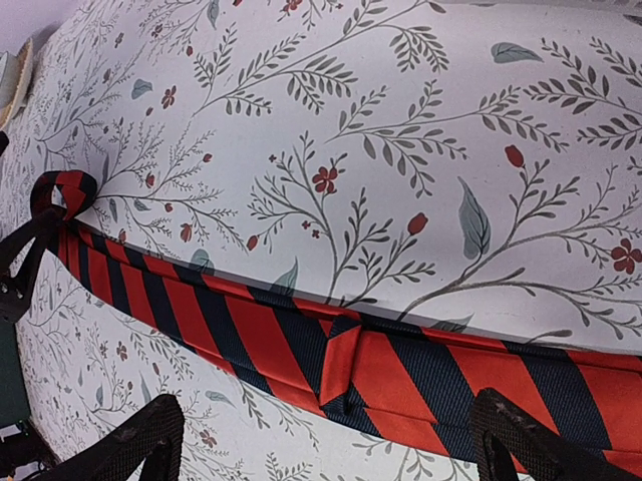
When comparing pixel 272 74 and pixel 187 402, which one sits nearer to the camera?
pixel 272 74

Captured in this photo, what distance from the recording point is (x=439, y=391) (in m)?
0.122

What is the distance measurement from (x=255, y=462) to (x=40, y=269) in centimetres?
36.4

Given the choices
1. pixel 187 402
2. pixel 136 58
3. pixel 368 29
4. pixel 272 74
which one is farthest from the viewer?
pixel 136 58

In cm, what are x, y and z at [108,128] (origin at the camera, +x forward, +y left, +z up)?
(25.0, 18.8, 9.6)

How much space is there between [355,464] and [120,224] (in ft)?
0.755

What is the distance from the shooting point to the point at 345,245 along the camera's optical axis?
6.03 inches

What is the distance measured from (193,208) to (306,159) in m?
0.080

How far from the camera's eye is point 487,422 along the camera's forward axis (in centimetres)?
8.2

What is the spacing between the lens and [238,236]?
0.591 feet

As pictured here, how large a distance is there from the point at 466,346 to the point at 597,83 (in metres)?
0.126

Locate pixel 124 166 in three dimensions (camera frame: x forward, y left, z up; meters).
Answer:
(0.233, 0.155, 0.056)

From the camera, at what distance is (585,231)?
108 millimetres

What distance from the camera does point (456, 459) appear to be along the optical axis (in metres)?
0.121

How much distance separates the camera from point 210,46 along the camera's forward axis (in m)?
0.196

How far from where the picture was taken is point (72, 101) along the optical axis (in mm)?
298

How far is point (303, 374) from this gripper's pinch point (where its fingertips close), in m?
0.055

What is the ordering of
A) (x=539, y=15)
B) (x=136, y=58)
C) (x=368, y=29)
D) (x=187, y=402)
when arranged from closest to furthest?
1. (x=539, y=15)
2. (x=368, y=29)
3. (x=187, y=402)
4. (x=136, y=58)

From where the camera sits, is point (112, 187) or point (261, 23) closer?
point (261, 23)

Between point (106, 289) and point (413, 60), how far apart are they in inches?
10.03

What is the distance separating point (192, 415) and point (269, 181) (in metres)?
0.163

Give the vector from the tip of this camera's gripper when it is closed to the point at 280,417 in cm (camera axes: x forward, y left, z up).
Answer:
(7.4, 2.4, -4.5)

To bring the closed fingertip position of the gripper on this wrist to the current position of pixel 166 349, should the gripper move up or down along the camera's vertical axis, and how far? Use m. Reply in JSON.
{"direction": "down", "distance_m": 0.023}

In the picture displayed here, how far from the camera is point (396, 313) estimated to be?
0.142 metres

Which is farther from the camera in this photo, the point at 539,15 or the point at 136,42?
the point at 136,42

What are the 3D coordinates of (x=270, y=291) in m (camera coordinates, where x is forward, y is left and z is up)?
(0.170, 0.027, -0.027)

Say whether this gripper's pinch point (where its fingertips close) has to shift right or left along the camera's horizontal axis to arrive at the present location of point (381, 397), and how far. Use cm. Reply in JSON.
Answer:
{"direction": "right", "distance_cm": 2.3}
